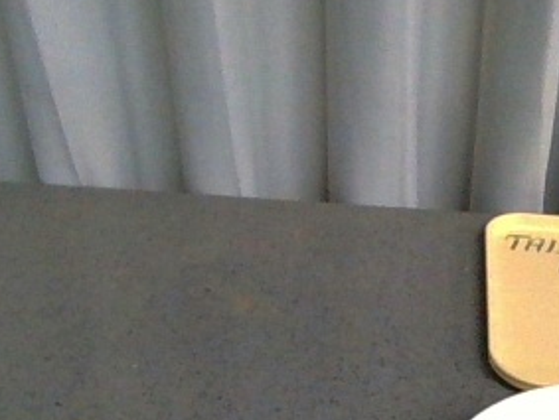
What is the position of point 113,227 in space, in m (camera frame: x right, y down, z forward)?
(-0.142, 0.016, 0.694)

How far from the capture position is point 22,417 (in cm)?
47.0

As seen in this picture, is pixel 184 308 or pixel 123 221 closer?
pixel 184 308

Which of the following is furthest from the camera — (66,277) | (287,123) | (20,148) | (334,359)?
(20,148)

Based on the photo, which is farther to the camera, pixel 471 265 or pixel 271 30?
pixel 271 30

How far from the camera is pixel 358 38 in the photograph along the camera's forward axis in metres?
0.629

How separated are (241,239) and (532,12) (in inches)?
11.38

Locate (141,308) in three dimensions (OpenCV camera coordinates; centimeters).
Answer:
(-9.9, 7.1, 57.3)

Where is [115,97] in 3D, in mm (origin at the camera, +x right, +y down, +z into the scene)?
(-143, -98, 720)

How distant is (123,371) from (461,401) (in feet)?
0.701

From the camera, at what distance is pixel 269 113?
696mm

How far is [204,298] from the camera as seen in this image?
1.905ft

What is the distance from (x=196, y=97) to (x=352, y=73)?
0.133 metres

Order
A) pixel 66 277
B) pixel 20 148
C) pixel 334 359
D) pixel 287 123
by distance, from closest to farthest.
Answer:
pixel 334 359 → pixel 66 277 → pixel 287 123 → pixel 20 148

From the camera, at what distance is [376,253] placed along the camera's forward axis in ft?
2.075

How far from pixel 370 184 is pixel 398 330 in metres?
0.190

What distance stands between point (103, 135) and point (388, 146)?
254mm

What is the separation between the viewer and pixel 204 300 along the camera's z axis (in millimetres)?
578

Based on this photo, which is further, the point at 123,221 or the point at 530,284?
the point at 123,221

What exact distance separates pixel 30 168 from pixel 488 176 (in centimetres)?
42.5

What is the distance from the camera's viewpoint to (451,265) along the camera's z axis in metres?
0.610

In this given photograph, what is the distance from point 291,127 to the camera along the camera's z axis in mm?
699

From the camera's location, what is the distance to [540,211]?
26.77 inches
